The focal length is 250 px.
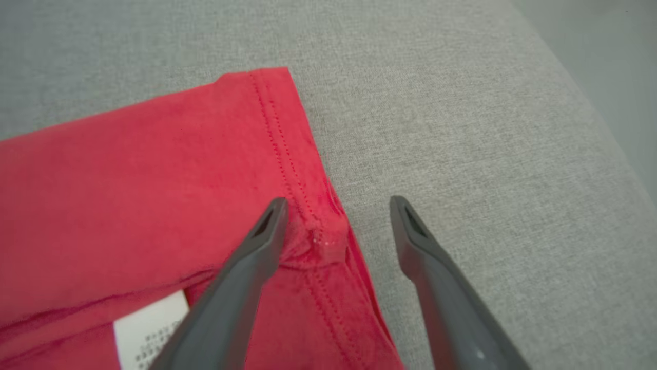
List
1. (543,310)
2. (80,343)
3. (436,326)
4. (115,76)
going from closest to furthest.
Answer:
(436,326) → (80,343) → (543,310) → (115,76)

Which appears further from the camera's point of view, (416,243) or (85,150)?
(85,150)

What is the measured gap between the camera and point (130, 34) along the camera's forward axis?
0.15m

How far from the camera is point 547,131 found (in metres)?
0.15

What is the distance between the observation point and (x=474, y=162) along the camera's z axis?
0.14m

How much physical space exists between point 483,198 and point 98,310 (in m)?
0.18

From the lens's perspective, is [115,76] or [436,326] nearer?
[436,326]

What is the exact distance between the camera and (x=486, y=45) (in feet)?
0.58

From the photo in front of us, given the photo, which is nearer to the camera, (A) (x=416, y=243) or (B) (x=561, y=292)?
(A) (x=416, y=243)

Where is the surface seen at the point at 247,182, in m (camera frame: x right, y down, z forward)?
(-0.038, -0.001, 0.119)

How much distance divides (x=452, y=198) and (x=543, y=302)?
63 mm

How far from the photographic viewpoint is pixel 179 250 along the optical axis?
0.343 ft

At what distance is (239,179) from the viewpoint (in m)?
0.12

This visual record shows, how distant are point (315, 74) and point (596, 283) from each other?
0.19 meters

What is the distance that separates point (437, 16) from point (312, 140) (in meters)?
0.15

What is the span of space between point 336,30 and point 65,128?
15.9cm

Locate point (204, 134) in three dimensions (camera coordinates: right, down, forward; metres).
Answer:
(-0.062, -0.025, 0.126)

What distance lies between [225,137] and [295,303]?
0.09m

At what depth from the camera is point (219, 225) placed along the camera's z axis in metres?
0.11

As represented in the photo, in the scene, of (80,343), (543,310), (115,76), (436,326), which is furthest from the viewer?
(115,76)

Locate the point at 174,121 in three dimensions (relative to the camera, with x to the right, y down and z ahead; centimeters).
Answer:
(-7.8, -3.2, 12.7)

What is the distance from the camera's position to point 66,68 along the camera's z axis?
136 mm

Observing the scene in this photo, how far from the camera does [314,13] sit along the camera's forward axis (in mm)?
170
